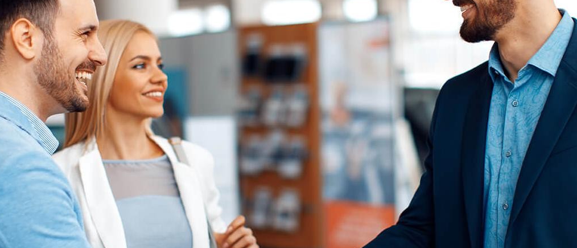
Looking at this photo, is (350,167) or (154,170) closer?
(154,170)

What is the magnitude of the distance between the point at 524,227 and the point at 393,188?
4.62 metres

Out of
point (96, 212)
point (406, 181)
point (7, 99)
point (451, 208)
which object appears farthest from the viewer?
point (406, 181)

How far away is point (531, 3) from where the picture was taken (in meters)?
1.92

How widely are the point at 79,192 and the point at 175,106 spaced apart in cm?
527

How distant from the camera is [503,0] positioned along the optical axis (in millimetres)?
1935

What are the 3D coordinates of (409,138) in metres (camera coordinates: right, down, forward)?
(1.02, 0.13, 7.23)

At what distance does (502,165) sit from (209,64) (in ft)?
19.4

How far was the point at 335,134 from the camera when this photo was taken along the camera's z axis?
6854 mm

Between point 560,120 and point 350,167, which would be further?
point 350,167

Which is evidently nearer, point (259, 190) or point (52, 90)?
point (52, 90)

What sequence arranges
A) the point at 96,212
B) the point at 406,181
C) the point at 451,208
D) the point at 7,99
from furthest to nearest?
the point at 406,181 → the point at 96,212 → the point at 451,208 → the point at 7,99

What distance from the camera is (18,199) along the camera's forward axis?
147cm

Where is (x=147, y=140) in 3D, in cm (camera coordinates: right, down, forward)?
(-45, 5, 272)

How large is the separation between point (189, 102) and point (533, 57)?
6.12m

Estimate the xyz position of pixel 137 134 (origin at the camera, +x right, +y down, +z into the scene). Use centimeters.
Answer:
(-48, 3, 268)

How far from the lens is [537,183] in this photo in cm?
176

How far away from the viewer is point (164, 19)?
7.76 meters

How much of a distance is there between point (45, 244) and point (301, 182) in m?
5.78

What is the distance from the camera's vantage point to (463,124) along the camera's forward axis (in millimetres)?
2009

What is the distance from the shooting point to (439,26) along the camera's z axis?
43.6 feet

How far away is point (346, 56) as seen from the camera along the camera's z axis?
6.65 m

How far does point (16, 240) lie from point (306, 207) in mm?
5830
